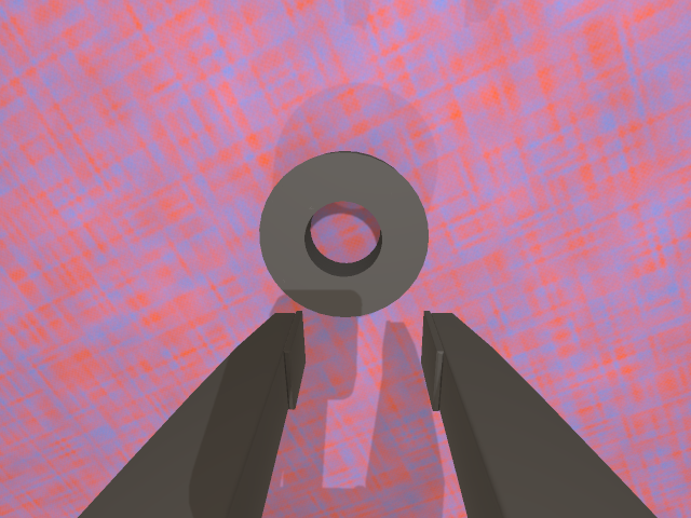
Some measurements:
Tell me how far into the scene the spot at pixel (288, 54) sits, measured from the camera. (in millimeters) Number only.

157

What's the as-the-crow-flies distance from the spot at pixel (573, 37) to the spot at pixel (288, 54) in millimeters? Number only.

112

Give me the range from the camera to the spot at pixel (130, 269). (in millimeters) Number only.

188

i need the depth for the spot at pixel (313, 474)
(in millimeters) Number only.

221

